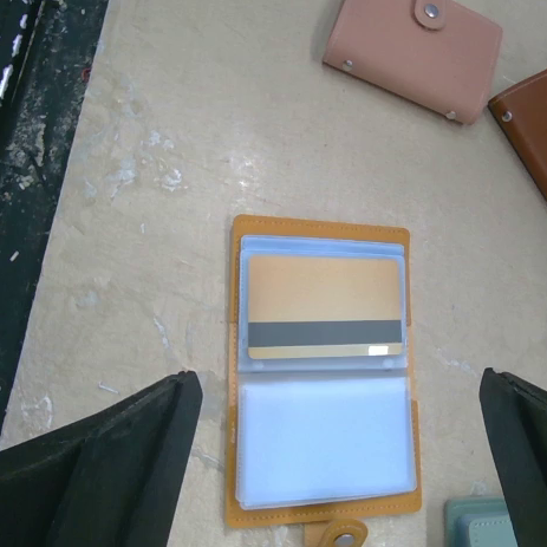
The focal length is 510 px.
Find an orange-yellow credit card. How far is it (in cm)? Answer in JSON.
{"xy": [325, 313], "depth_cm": 27.9}
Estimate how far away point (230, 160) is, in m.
0.292
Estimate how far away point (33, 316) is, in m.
0.247
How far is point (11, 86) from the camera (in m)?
0.266
